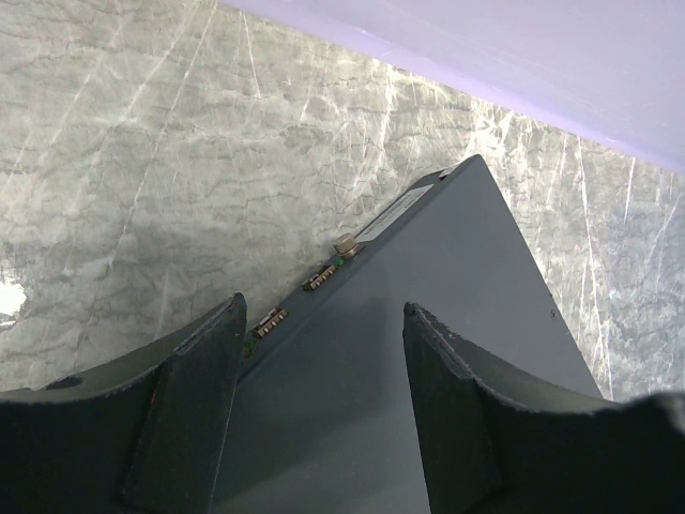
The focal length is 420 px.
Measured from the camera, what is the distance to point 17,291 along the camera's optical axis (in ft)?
0.469

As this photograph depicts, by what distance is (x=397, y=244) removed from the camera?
172 mm

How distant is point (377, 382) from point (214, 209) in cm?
9.9

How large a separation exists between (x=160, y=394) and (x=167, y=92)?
0.137m

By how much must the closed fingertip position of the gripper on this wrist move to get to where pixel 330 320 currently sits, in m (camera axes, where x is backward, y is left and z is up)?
(-0.005, -0.002, -0.005)

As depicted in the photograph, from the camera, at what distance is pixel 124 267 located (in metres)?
0.161

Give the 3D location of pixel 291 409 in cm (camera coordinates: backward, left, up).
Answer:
(-14.2, 1.7, -5.1)

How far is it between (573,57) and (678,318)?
314mm

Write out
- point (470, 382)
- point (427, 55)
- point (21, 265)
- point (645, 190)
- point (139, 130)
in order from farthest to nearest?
1. point (645, 190)
2. point (427, 55)
3. point (139, 130)
4. point (21, 265)
5. point (470, 382)

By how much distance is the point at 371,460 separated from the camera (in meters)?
0.156

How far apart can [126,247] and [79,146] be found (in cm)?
4.1

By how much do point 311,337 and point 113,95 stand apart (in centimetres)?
12.1

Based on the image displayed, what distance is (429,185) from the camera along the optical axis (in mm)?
203

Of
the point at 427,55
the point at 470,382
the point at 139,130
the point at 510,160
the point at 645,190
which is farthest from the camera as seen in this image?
the point at 645,190

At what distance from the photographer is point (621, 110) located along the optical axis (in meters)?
0.315

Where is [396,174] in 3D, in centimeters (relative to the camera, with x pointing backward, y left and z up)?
(-23.4, -3.1, 4.8)

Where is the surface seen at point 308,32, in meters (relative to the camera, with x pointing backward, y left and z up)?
(-0.209, 0.016, 0.114)

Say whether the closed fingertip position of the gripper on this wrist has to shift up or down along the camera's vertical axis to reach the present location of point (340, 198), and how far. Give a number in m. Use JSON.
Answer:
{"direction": "up", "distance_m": 0.049}

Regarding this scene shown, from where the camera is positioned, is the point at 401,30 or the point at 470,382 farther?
the point at 401,30

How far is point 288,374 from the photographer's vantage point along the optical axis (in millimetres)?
144

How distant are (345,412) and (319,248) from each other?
3.23 inches

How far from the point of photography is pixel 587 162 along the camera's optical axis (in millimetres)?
339

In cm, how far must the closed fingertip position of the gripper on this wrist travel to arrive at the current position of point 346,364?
2.3

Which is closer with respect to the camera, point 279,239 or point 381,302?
point 381,302

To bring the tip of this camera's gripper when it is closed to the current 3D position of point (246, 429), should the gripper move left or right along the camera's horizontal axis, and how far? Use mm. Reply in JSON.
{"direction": "left", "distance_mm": 25}

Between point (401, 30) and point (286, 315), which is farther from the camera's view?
point (401, 30)

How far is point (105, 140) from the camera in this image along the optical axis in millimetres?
159
